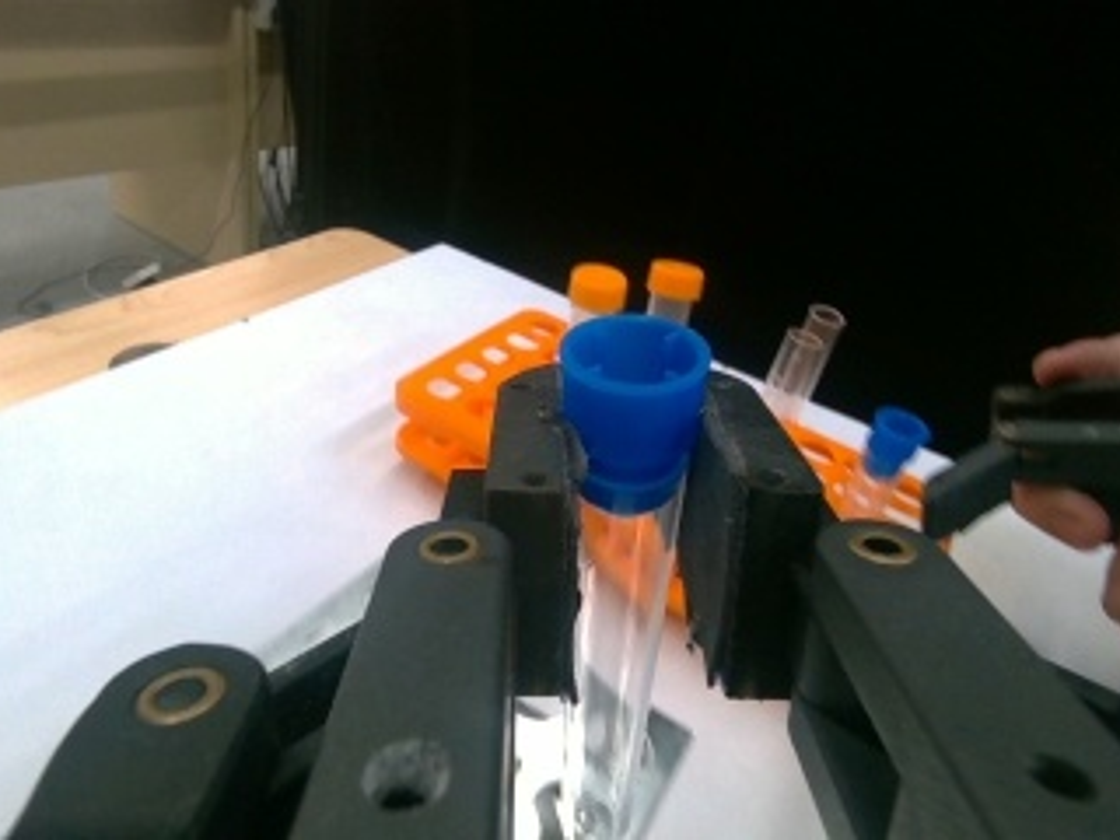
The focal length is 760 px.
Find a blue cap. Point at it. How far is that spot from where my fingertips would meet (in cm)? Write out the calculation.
Where the fingertips would meet: pixel (609, 433), depth: about 11.2 cm
Blue cap: pixel (638, 358), depth: about 11.5 cm
Ahead = object depth - fingertip depth = 11.5 - 11.2 = 0.3 cm
Right of the fingertips: about 0.5 cm
Down from the fingertips: about -1.1 cm
Straight-line distance = sqrt(ahead^2 + right^2 + down^2) = sqrt(0.3^2 + 0.5^2 + (-1.1)^2) = 1.2 cm
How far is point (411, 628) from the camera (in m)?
0.06
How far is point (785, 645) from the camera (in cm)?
8.4
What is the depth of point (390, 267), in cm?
55.9
